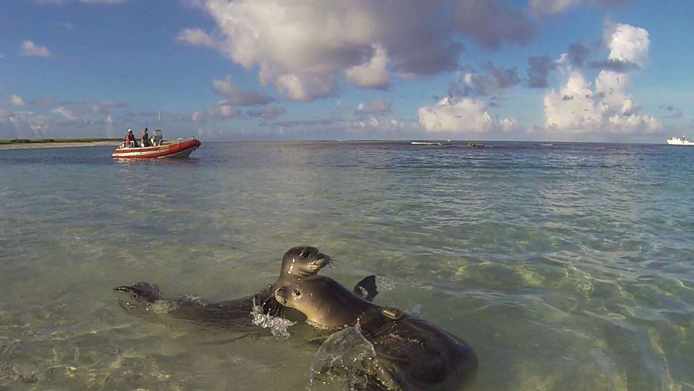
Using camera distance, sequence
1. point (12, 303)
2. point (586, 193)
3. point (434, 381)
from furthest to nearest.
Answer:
point (586, 193) > point (12, 303) > point (434, 381)

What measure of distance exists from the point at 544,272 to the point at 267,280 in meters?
4.83

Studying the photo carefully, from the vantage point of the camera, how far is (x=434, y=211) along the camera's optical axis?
1350cm

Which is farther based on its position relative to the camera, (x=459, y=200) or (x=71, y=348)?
(x=459, y=200)

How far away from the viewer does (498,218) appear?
12.1 m

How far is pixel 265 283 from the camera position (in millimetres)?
7215

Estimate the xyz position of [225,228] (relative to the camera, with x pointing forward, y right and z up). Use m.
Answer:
(11.23, -3.16, -0.85)

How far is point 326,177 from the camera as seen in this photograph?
26.7m

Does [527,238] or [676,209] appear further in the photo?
[676,209]

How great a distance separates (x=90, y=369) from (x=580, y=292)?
21.5ft

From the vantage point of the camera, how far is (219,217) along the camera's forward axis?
12.6 metres

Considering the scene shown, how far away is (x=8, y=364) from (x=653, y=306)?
25.9ft

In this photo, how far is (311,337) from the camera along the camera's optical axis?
5146 millimetres

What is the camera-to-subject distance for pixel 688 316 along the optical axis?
18.4 feet

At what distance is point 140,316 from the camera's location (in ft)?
18.9

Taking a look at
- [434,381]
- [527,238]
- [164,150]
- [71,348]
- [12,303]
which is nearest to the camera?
[434,381]

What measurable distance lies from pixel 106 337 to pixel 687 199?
20.0m

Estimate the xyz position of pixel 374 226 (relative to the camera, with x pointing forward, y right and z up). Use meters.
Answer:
(11.29, 0.73, -0.82)

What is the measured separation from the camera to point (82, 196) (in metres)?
17.3

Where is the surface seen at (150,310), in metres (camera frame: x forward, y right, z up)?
(5.92, -2.68, -1.56)

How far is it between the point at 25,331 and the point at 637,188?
79.3 ft

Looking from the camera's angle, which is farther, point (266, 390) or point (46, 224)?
point (46, 224)

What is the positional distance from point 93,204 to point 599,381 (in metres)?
15.8
